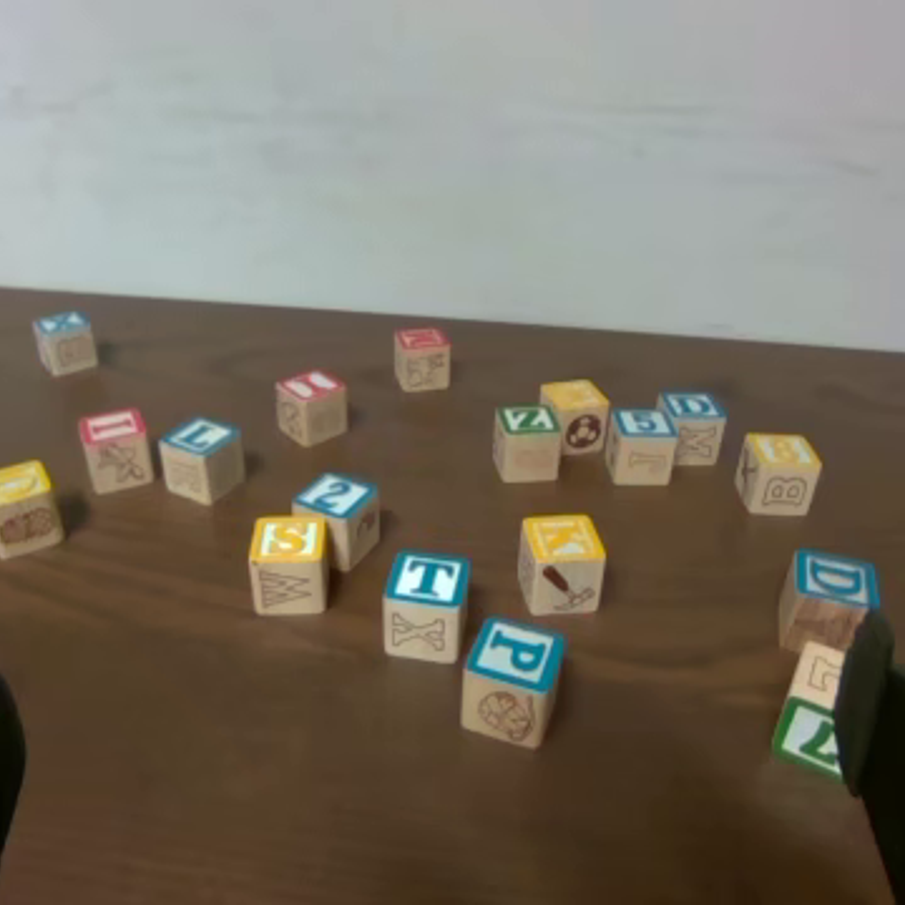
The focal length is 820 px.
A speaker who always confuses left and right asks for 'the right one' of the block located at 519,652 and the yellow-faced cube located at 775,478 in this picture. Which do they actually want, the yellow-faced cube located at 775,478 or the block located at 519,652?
The block.
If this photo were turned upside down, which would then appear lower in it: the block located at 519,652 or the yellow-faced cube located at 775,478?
The yellow-faced cube.
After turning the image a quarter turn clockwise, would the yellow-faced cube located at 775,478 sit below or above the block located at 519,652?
Below.
